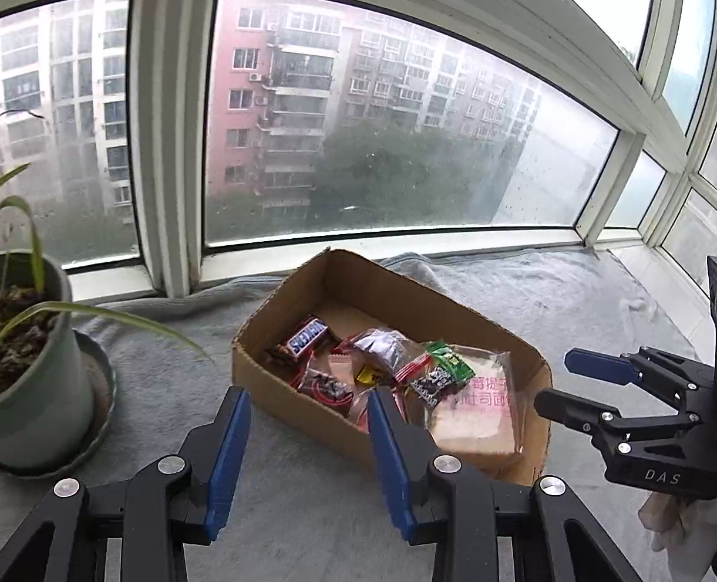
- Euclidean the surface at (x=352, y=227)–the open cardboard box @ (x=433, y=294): 6 in.
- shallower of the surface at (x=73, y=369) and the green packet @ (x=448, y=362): The surface at (x=73, y=369).
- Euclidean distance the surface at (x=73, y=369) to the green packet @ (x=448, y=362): 12 in.
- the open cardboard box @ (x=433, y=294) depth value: 14 in.
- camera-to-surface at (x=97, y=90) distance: 8 in.
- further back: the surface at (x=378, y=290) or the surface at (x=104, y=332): The surface at (x=378, y=290).
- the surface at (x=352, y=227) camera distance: 18 in.
